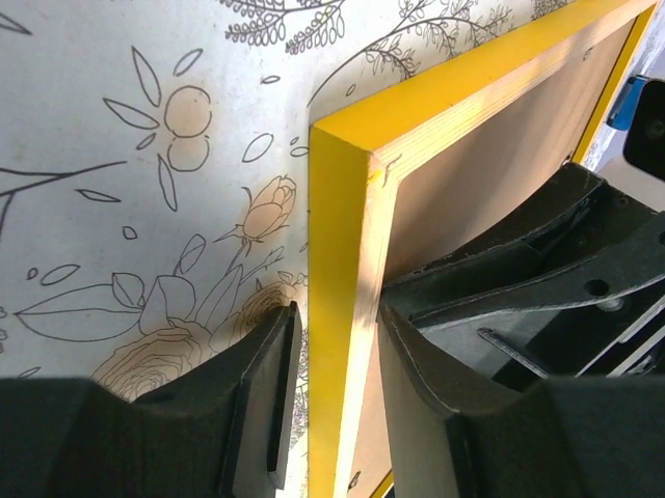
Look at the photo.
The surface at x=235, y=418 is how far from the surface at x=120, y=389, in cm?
5.2cm
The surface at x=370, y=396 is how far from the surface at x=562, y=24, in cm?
19.8cm
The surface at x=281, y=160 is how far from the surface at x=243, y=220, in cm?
1.8cm
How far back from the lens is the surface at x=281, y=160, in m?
0.112m
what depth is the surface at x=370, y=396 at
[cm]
23.5cm
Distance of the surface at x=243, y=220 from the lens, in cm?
11.2cm
